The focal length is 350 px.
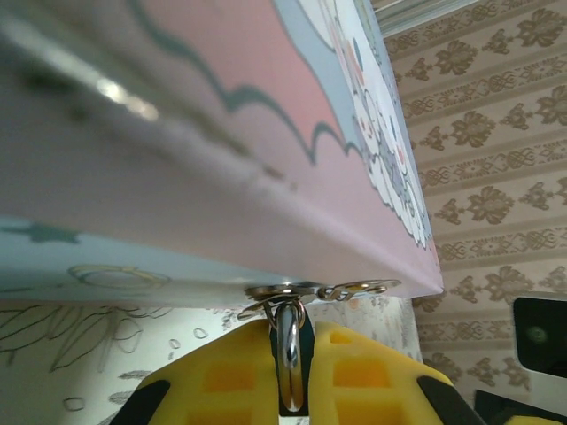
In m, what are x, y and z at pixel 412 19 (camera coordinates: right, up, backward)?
(0.246, 0.379, -0.667)

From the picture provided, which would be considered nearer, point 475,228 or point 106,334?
point 106,334

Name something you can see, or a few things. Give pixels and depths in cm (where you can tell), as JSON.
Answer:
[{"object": "pale blue tin", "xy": [222, 133]}, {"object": "metal clasp", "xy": [283, 293]}, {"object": "padlock", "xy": [290, 355], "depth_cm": 7.2}]

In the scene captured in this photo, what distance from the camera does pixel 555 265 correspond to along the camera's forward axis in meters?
0.56

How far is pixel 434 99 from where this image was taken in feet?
2.14

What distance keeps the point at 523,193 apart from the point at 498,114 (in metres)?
0.14

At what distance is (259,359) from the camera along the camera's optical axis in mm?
71

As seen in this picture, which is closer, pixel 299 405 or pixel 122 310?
pixel 299 405

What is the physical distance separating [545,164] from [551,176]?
0.02 metres

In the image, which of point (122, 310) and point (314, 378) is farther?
point (122, 310)

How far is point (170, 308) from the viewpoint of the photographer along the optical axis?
0.12m

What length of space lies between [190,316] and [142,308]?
0.87 inches

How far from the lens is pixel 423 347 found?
62.9cm

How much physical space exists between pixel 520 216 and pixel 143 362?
65.1cm

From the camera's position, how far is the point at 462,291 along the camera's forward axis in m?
0.61

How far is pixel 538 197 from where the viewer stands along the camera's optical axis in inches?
22.50

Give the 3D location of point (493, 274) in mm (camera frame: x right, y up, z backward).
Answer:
(357, -107, -592)

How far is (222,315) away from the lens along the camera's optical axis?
14.0 cm
